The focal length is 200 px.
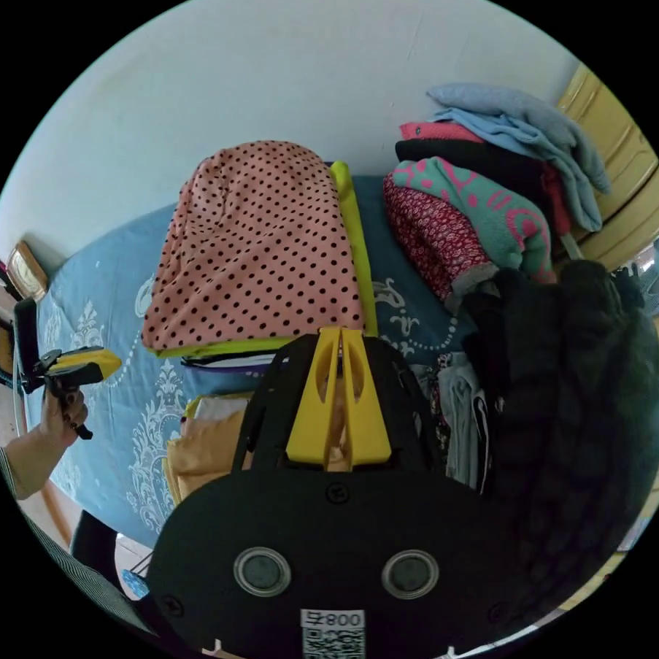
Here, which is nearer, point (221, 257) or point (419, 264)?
point (221, 257)

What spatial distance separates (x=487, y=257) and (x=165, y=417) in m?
0.75

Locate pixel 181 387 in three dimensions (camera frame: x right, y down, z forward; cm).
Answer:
(-37.0, 14.1, 41.9)

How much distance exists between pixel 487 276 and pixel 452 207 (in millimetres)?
142

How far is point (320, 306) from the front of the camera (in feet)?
0.83

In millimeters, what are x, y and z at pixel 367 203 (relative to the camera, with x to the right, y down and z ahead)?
(100, -346, 496)

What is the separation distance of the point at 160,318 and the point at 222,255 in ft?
0.47

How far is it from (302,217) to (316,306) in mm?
155

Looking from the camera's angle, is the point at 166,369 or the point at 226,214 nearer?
the point at 226,214

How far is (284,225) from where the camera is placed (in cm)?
28.8

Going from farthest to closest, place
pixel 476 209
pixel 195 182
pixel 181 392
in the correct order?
pixel 181 392 > pixel 195 182 > pixel 476 209

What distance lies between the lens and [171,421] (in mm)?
385

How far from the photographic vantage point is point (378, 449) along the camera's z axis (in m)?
0.06

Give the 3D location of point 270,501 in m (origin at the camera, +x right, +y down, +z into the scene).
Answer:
(-0.016, 0.045, 0.041)

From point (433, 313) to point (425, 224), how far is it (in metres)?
0.18

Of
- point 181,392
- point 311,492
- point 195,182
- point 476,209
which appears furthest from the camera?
point 181,392

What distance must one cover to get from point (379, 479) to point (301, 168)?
1.441 feet

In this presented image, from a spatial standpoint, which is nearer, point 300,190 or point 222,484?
point 222,484

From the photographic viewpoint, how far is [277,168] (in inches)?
11.80

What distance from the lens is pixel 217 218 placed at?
0.31 metres

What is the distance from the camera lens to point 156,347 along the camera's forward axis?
0.849 ft

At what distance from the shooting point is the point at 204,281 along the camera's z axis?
271 mm

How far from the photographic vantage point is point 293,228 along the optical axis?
28.5cm
